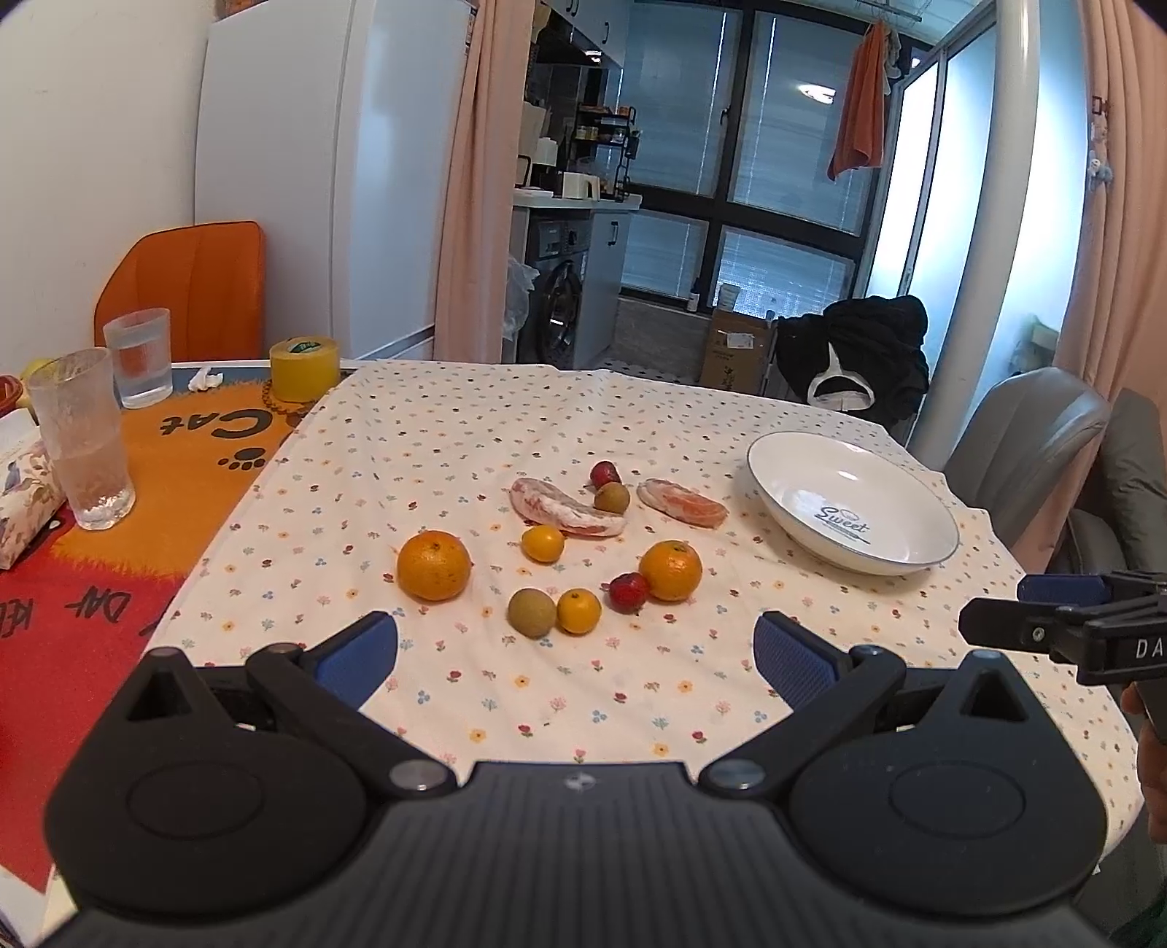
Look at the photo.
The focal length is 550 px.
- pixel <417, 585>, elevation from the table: 0.6 inches
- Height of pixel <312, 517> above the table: 0.0 inches
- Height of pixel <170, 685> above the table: 6.1 inches
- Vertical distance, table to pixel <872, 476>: 0.9 inches
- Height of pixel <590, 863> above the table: 6.8 inches
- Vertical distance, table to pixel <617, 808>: 6.8 inches
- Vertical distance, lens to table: 9.0 inches
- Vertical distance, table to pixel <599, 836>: 6.8 inches
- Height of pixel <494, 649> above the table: 0.0 inches
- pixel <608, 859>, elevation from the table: 6.8 inches
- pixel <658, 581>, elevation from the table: 0.7 inches
